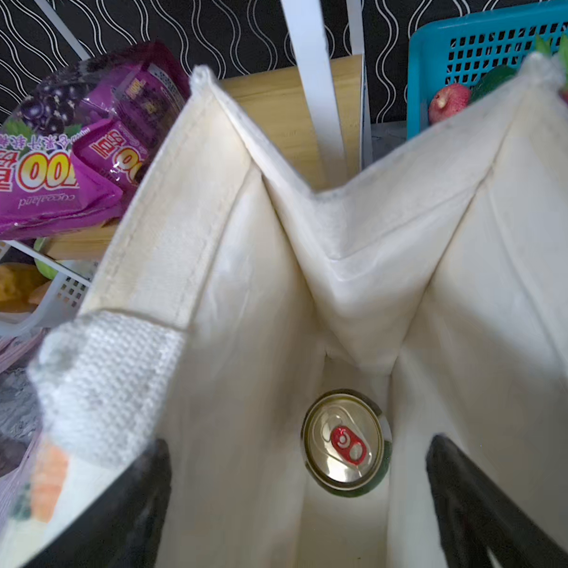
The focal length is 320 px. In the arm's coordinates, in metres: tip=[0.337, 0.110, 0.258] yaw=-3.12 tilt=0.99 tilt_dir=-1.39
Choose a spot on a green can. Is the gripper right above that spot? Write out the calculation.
Green can: pixel (344, 443)
Spot straight below the gripper: (344, 459)
Offset right in the image ≈ 0.000 m
Offset up in the image ≈ 0.009 m
Image right, in the arm's axes = (cos(yaw), sin(yaw)) = (cos(-3.12), sin(-3.12)) = (-1.000, -0.022)
Image up, in the arm's axes = (-sin(yaw), cos(yaw)) = (0.022, -1.000)
Move = offset right × image right + offset up × image up = 0.000 × (-1.000, -0.022) + 0.009 × (0.022, -1.000) = (0.000, -0.009) m
Goal = tip + move = (0.337, 0.110) + (0.000, -0.009) = (0.337, 0.101) m
Length of the move = √(0.000² + (-0.009)²) = 0.009 m
Lined up (within 0.02 m)? 0.009 < 0.02, so yes
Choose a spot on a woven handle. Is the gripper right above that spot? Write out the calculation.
Woven handle: pixel (102, 383)
Spot straight below the gripper: (344, 459)
Offset right in the image ≈ -0.047 m
Offset up in the image ≈ 0.017 m
Image right, in the arm's axes = (cos(yaw), sin(yaw)) = (cos(-3.12), sin(-3.12)) = (-1.000, -0.022)
Image up, in the arm's axes = (-sin(yaw), cos(yaw)) = (0.022, -1.000)
Move = offset right × image right + offset up × image up = -0.047 × (-1.000, -0.022) + 0.017 × (0.022, -1.000) = (0.047, -0.016) m
Goal = tip + move = (0.337, 0.110) + (0.047, -0.016) = (0.384, 0.094) m
Length of the move = √(0.047² + (-0.016)²) = 0.050 m
Lined up (within 0.02 m)? 0.050 ≥ 0.02, so no
